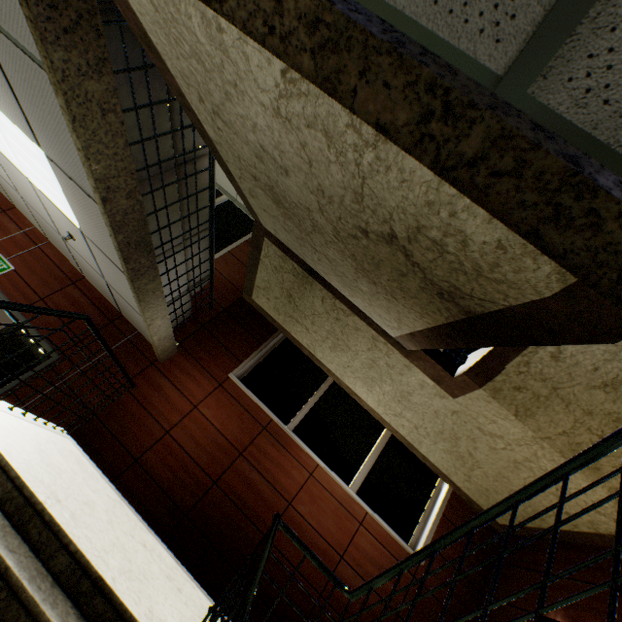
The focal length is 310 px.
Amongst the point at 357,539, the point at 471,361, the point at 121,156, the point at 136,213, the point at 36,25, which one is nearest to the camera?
the point at 36,25

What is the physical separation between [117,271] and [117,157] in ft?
6.14

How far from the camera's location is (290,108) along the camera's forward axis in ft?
4.01

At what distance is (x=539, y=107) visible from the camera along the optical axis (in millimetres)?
612

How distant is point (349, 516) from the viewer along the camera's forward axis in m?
4.65

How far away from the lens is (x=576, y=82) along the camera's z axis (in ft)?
1.82

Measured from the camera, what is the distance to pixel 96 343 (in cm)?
490

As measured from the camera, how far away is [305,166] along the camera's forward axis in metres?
1.57

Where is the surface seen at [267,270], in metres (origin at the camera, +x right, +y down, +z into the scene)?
(-0.68, -0.64, 4.91)

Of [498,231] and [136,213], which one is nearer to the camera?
[498,231]

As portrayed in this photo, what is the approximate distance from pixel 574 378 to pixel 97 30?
462 centimetres

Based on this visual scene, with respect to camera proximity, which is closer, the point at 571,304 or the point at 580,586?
the point at 571,304

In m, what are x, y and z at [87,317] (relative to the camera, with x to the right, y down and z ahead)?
(-2.08, 0.06, 2.90)

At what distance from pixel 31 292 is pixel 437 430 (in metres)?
6.70

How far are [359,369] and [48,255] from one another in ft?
18.6

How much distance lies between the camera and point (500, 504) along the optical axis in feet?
5.99

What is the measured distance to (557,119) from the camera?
606 millimetres

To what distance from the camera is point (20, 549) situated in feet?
6.12

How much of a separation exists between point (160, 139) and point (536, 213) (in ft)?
9.82

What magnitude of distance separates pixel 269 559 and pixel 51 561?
9.84 ft

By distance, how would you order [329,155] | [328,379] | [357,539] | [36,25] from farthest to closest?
[328,379] > [357,539] > [36,25] > [329,155]

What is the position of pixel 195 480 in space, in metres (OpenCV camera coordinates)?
(-1.61, 2.38, 4.36)

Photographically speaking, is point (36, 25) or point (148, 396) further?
point (148, 396)
